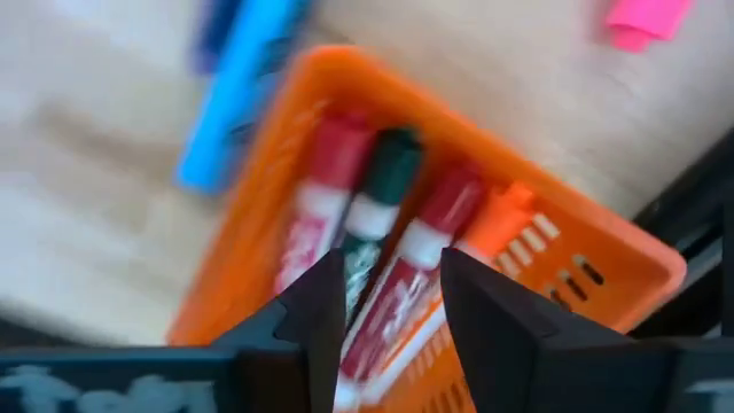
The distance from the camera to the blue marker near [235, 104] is 123mm.
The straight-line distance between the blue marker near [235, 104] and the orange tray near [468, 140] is 76mm.
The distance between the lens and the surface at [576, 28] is 123mm.
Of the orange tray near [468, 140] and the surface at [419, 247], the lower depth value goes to the orange tray near [468, 140].
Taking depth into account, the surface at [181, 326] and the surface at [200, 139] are 62mm apart.
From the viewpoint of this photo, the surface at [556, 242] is 139mm away.
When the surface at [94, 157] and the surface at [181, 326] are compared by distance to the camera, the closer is the surface at [181, 326].
